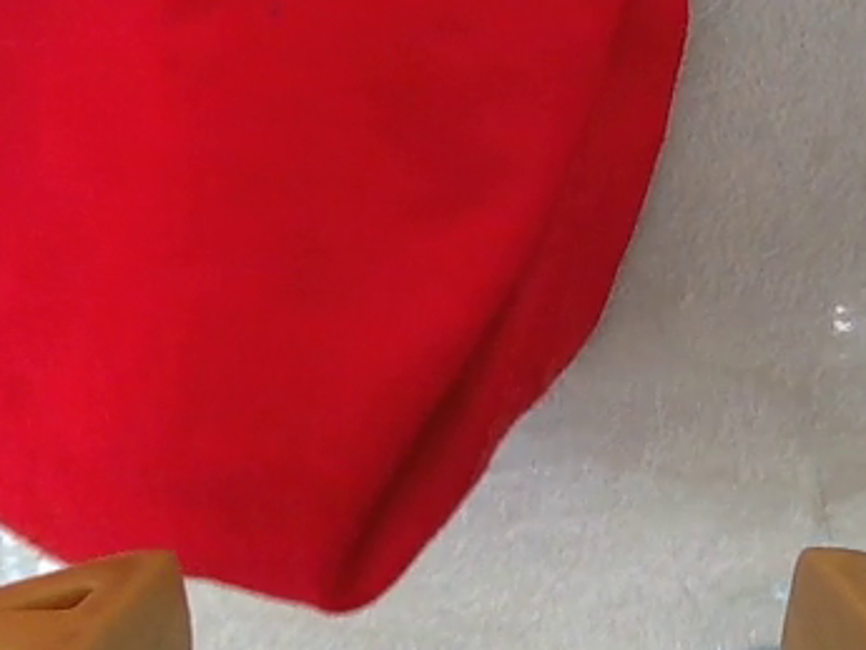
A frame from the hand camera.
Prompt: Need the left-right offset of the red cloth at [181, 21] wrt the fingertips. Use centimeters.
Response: Roughly 3.8cm left for the red cloth at [181, 21].

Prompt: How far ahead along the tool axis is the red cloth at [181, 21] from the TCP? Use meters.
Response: Around 0.051m to go.

